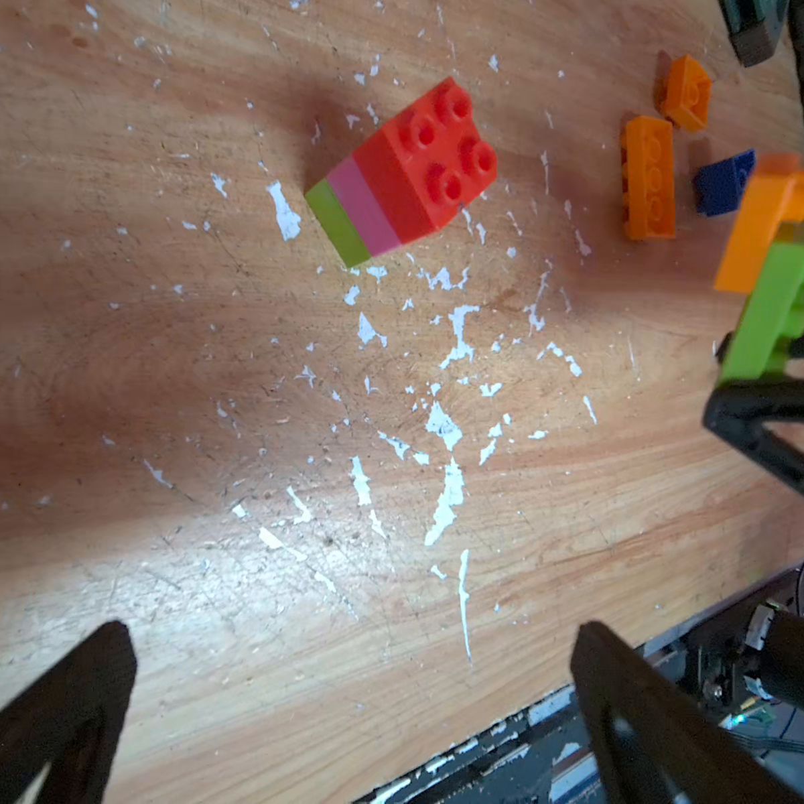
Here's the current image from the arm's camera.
How far is the lime green lego brick seen at (323, 202) laterally from where the fingertips are? (Unit: centimetres) Should be 1.0 cm to the left.
you need to point at the lime green lego brick seen at (323, 202) - up or down in your camera picture? The gripper should go up.
